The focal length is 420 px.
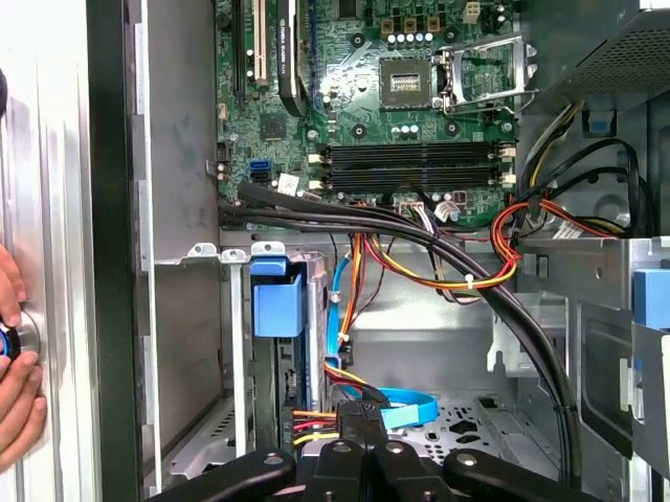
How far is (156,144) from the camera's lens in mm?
255

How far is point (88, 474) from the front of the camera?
38.4 centimetres

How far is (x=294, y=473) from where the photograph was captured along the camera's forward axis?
0.105 meters

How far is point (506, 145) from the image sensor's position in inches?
12.57

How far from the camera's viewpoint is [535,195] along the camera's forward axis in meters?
0.320

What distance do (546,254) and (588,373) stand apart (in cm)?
8.4

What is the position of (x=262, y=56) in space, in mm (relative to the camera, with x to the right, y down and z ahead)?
(-59, -161, 333)

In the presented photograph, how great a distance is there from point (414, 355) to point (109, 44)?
304mm

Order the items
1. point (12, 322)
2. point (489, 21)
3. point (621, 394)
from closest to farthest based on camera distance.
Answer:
point (621, 394), point (489, 21), point (12, 322)

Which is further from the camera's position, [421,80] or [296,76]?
[421,80]

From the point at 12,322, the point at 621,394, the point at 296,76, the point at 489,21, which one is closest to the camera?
the point at 621,394

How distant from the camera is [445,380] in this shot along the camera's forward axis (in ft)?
1.169

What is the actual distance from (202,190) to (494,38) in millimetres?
256

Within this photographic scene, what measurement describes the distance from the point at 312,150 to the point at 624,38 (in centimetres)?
21.6

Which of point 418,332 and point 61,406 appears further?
point 61,406

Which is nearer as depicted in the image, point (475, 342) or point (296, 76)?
point (296, 76)

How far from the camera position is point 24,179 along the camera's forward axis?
15.17 inches

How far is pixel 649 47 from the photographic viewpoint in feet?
0.735

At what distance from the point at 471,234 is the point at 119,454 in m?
0.281

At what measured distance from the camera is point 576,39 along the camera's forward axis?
9.67 inches

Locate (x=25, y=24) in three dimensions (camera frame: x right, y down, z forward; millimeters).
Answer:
(-287, -214, 380)

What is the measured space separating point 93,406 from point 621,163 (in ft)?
1.672

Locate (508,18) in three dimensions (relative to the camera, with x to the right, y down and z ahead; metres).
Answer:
(0.138, -0.189, 0.325)
